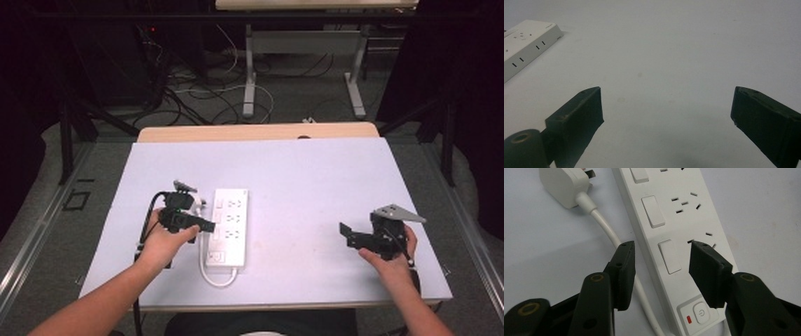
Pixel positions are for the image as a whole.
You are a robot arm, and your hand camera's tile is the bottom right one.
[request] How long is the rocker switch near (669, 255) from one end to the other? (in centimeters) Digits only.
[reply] 3.0
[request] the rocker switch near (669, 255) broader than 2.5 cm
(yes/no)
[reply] no
